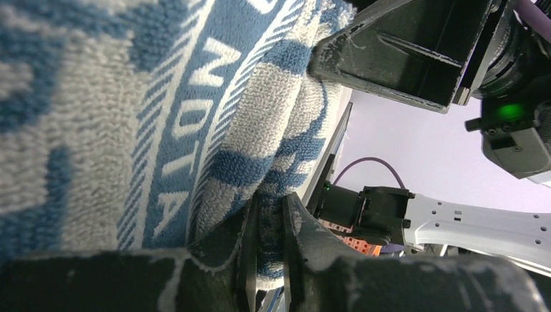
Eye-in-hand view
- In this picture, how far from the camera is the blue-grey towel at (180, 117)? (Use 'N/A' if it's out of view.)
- Estimated at 8.3cm.
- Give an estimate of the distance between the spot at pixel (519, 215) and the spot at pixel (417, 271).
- My estimate is 47.9cm.
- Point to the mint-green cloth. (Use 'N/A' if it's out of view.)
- N/A
